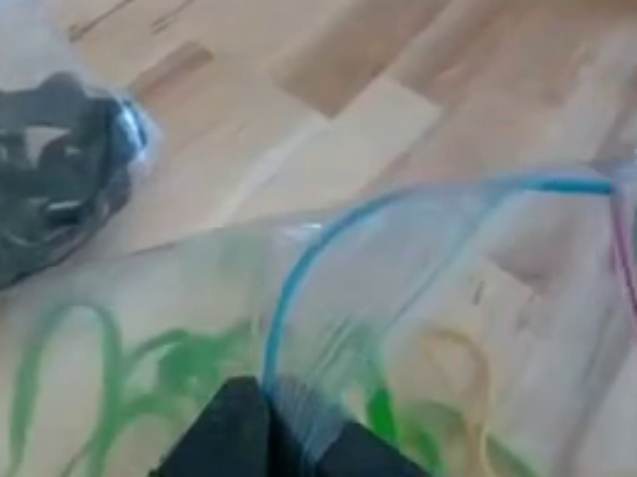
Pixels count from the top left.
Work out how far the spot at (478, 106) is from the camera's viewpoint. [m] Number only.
0.446
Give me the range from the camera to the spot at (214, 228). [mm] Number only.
342
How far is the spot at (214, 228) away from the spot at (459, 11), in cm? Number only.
24.0
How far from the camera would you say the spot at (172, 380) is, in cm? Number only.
29.0
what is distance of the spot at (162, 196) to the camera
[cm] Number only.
34.5
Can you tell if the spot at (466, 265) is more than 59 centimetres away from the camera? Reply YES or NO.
NO.
